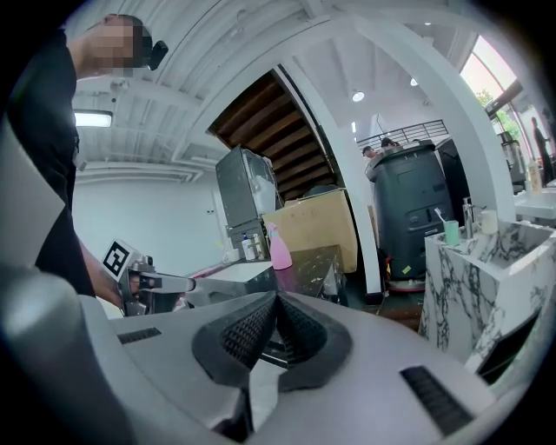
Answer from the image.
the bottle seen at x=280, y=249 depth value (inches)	20.6
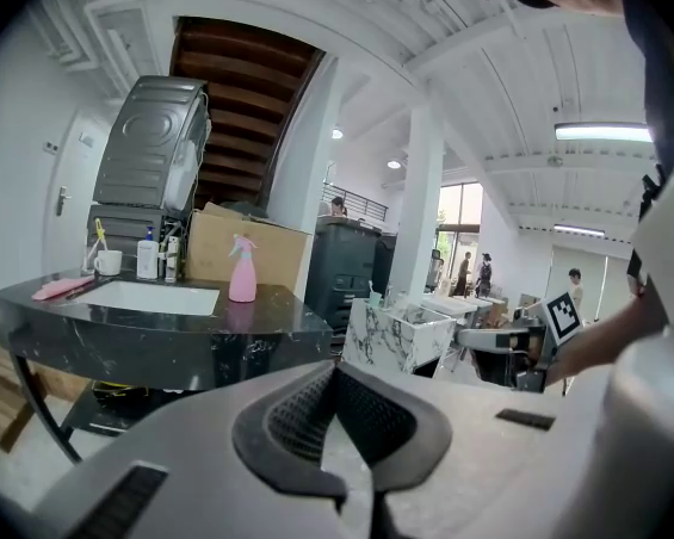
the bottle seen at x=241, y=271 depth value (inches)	20.3
